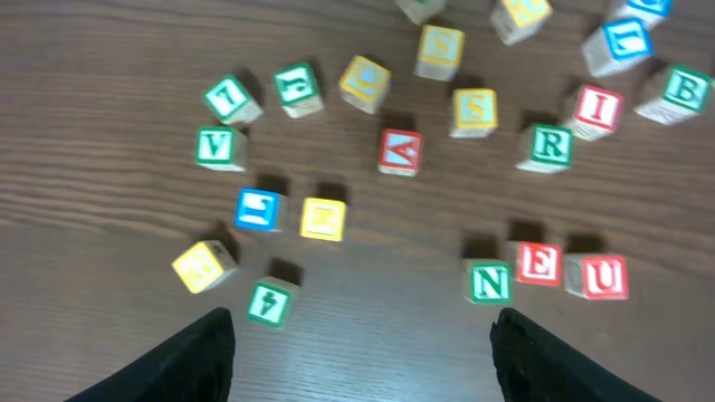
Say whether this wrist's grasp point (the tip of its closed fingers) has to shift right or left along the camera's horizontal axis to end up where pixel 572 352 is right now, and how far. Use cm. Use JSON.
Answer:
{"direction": "right", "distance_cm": 4.2}

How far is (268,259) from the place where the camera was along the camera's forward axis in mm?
307

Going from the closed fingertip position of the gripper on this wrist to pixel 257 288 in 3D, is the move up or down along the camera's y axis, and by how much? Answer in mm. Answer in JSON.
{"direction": "down", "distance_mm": 33}

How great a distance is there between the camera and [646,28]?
306 millimetres

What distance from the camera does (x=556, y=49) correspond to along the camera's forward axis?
0.310 meters

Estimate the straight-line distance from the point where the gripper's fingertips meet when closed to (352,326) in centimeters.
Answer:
21.6

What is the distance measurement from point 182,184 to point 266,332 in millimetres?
147

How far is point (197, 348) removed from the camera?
76 millimetres

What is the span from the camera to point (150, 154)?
321mm

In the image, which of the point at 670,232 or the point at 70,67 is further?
the point at 70,67

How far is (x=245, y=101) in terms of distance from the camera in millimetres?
289

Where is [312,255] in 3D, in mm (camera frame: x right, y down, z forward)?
(-40, 45, 306)

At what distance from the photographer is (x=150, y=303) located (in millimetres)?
310

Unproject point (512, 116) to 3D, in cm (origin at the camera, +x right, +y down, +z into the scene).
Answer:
(12.9, -7.2, 30.7)

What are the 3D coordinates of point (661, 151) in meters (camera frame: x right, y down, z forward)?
(0.251, -0.042, 0.298)

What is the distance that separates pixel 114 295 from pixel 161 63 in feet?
0.691

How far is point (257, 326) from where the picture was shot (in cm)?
30.3

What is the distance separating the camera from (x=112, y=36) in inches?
13.10

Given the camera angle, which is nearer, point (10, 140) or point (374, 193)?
point (374, 193)

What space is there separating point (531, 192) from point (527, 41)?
0.431 feet

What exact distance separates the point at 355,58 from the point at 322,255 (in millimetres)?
173

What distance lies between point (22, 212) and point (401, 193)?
0.339m

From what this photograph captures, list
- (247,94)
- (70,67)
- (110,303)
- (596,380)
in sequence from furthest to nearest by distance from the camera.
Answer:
(70,67), (110,303), (247,94), (596,380)

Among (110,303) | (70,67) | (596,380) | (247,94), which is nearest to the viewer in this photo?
(596,380)

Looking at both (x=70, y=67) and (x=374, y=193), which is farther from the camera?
(x=70, y=67)

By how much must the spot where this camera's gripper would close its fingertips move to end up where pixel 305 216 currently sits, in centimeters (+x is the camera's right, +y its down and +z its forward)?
(-4.1, -2.3, 18.3)

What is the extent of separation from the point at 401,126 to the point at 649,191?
21.1 cm
